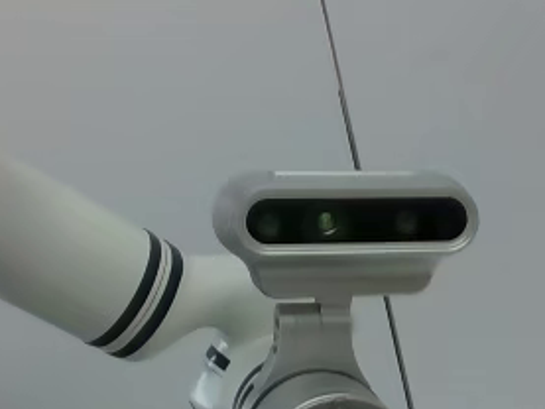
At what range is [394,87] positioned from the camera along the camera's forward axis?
85.6cm

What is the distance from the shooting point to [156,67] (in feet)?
2.784

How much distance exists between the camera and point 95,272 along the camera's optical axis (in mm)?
526

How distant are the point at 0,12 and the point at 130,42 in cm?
8.8

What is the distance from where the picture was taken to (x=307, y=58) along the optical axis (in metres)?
0.853

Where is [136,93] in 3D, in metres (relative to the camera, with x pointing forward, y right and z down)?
(0.848, -0.094, -0.077)

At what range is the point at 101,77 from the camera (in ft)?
2.779

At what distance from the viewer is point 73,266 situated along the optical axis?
1.710ft

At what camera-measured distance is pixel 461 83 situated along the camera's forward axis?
85.9 centimetres

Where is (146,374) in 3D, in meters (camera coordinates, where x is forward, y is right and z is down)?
(0.855, -0.091, 0.122)

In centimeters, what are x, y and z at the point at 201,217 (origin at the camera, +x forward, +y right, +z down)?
(85.3, -5.0, 0.9)

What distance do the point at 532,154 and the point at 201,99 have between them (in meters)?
0.241

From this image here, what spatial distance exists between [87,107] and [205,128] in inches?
3.24

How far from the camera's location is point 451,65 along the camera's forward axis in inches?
33.77

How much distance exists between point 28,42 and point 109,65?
56mm

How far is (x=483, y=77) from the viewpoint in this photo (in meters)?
0.859

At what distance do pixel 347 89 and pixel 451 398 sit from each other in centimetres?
23.8

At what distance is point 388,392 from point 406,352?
32mm
